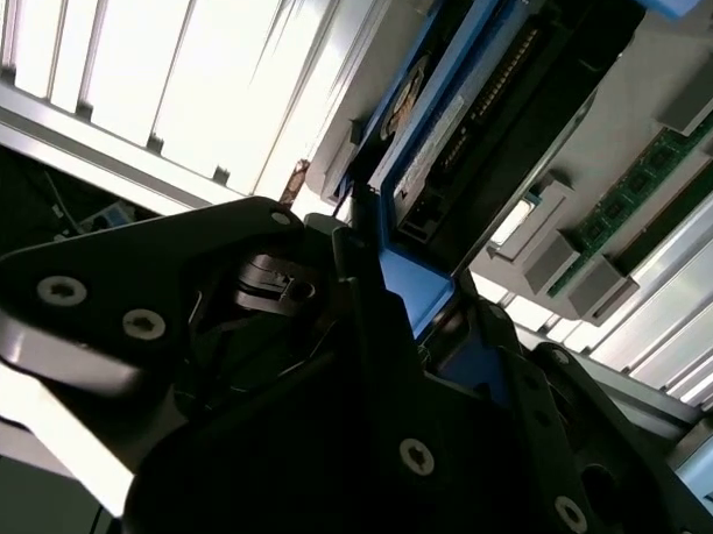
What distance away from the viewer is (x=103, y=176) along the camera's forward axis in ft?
0.879

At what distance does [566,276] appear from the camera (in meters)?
0.264

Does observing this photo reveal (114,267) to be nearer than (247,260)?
Yes

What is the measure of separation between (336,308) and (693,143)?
22.1cm

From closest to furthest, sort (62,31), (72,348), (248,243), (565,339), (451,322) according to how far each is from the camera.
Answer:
(72,348)
(248,243)
(451,322)
(62,31)
(565,339)

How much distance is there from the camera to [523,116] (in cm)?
11.1

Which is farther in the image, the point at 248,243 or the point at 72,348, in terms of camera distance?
the point at 248,243

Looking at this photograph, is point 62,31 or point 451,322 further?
point 62,31

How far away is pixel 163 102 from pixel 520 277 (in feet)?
0.757

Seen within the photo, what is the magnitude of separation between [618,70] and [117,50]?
253mm

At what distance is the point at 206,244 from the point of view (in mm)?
90

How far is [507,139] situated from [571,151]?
0.159 m

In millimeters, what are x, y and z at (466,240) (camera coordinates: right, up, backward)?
(29, 7, -123)

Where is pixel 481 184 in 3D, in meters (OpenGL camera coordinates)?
(0.032, 0.021, -0.119)

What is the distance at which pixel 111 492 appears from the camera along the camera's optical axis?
6.1 cm

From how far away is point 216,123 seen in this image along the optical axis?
0.253m

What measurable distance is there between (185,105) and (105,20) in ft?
0.171

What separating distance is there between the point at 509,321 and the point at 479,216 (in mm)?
30

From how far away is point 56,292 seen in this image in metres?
0.067

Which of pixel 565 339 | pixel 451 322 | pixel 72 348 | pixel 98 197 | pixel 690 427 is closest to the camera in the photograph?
pixel 72 348

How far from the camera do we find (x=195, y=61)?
23.6 cm

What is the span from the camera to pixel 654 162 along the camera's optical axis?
0.780 feet

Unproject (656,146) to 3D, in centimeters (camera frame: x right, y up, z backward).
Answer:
(15.9, 6.4, -24.1)
